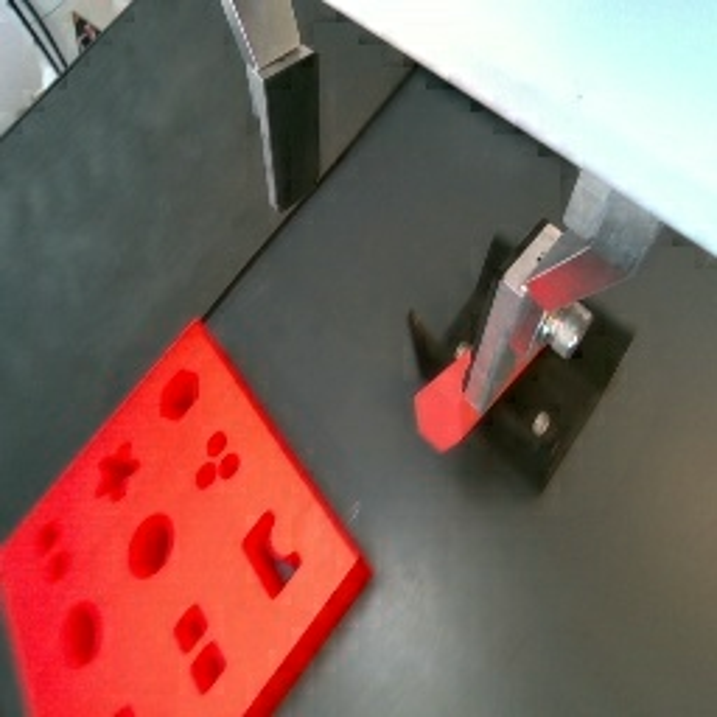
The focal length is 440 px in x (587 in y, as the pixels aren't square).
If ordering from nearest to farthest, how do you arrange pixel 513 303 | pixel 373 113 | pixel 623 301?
pixel 513 303, pixel 623 301, pixel 373 113

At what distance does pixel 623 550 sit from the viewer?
296mm

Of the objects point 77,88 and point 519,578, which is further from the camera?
point 77,88

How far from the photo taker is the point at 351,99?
1.607ft

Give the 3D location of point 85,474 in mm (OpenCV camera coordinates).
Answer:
(-230, 74, 378)

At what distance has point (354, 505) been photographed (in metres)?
0.357

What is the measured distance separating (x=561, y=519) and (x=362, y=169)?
0.330 m

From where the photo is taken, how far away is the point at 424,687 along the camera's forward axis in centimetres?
29.9

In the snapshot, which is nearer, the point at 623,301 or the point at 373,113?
the point at 623,301

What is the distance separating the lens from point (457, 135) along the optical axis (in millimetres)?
466

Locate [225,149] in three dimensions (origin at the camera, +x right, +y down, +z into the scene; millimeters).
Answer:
(-129, -164, 452)

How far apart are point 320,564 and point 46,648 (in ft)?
0.728

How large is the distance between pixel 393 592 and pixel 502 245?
0.225 m

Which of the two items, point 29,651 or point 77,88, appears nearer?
point 29,651

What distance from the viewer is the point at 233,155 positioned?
45.5cm

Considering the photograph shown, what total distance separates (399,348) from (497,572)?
0.526ft

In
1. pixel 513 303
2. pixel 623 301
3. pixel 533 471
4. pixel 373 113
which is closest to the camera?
pixel 513 303

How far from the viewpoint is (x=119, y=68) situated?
0.416 m

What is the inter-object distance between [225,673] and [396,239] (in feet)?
1.040

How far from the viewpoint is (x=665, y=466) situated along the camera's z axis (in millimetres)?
306

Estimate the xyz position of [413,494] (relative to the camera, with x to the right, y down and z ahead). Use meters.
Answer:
(0.050, 0.079, 0.348)

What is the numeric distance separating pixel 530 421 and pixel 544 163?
0.676 ft

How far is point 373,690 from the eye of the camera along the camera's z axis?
307mm
